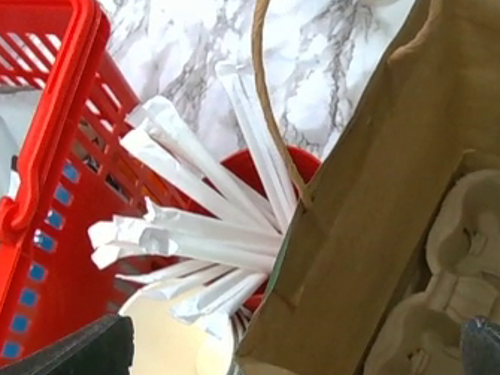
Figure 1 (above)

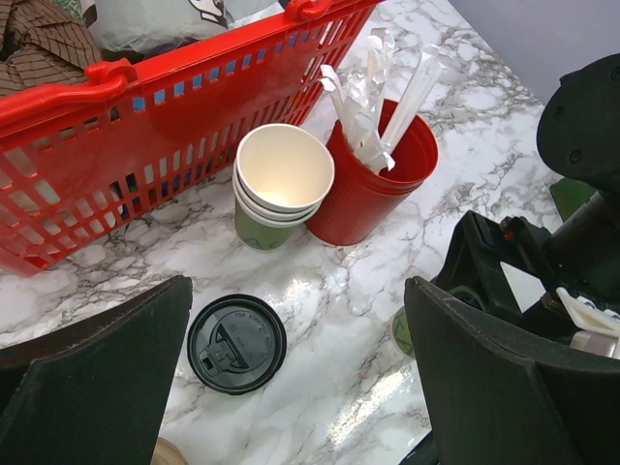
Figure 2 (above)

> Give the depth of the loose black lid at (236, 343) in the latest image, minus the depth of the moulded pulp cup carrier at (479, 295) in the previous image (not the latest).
-0.069 m.
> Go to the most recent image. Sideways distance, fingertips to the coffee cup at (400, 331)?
Right: 0.108 m.
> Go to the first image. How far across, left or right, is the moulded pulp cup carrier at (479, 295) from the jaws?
Right: 0.126 m.
